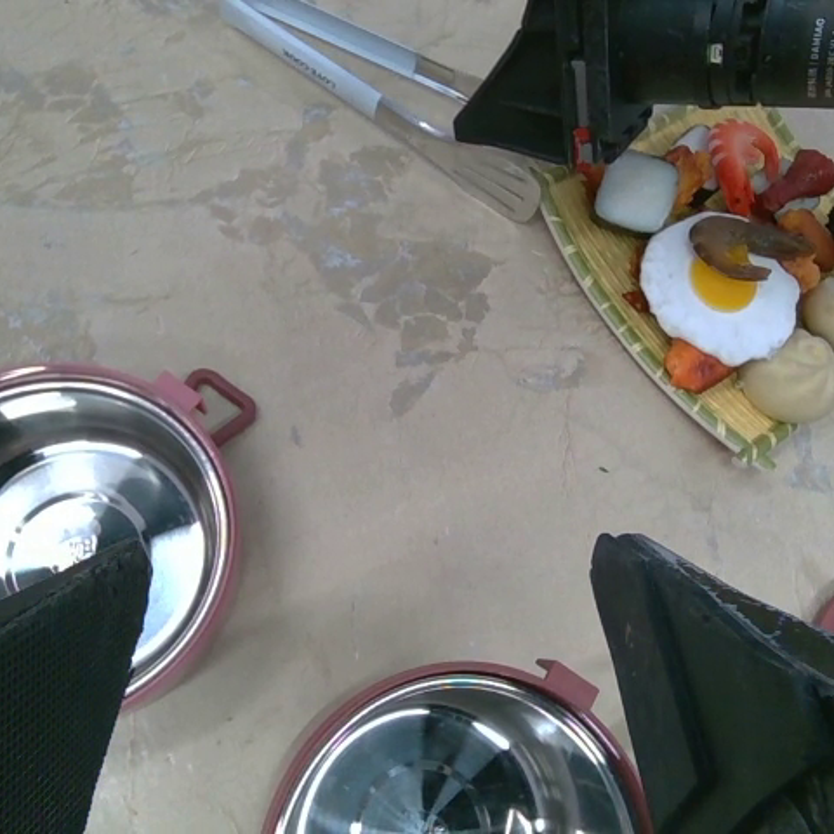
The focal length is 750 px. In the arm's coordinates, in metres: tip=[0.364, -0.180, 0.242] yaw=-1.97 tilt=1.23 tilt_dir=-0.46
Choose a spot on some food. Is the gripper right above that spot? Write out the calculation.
Food: at (794, 381)
Going straight down, the gripper lands at: (317, 651)
Gap right in the image ≈ 0.250 m
Gap up in the image ≈ 0.145 m
Image right, in the arm's axes = (cos(yaw), sin(yaw)) = (cos(-1.97), sin(-1.97)) = (-0.389, -0.921)
Image up, in the arm's axes = (-sin(yaw), cos(yaw)) = (0.921, -0.389)
Move = gap right × image right + gap up × image up = 0.250 × (-0.389, -0.921) + 0.145 × (0.921, -0.389) = (0.036, -0.287) m
Target = tip + move = (0.364, -0.180) + (0.036, -0.287) = (0.400, -0.467) m
Distance to move = √(0.036² + (-0.287)²) = 0.289 m
Lined up (within 0.02 m)? 0.289 ≥ 0.02, so no
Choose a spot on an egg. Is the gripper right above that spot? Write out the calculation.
Egg: at (734, 317)
Going straight down, the gripper lands at: (317, 651)
Gap right in the image ≈ 0.214 m
Gap up in the image ≈ 0.177 m
Image right, in the arm's axes = (cos(yaw), sin(yaw)) = (cos(-1.97), sin(-1.97)) = (-0.389, -0.921)
Image up, in the arm's axes = (-sin(yaw), cos(yaw)) = (0.921, -0.389)
Move = gap right × image right + gap up × image up = 0.214 × (-0.389, -0.921) + 0.177 × (0.921, -0.389) = (0.080, -0.266) m
Target = tip + move = (0.364, -0.180) + (0.080, -0.266) = (0.444, -0.446) m
Distance to move = √(0.080² + (-0.266)²) = 0.278 m
Lined up (within 0.02 m)? 0.278 ≥ 0.02, so no
